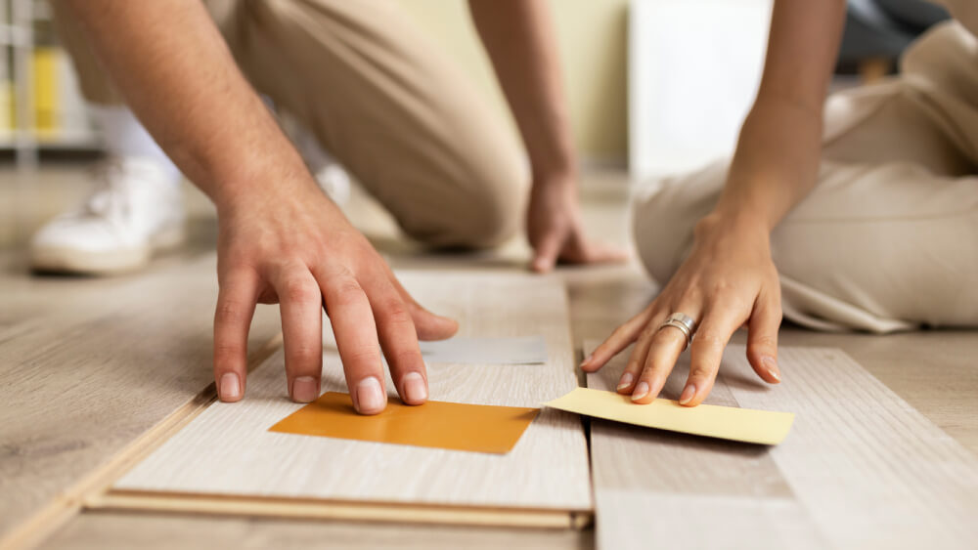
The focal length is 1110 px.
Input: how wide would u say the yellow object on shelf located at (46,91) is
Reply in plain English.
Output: roughly 0.2 ft
